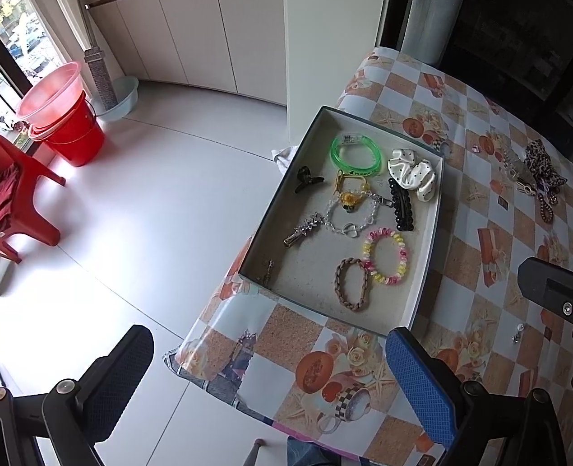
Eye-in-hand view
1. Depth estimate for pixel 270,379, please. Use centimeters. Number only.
29.4
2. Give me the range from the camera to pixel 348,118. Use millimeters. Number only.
405
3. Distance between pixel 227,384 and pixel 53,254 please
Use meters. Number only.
1.181
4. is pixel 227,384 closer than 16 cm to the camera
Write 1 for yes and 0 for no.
0
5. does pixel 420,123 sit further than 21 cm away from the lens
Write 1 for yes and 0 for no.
1
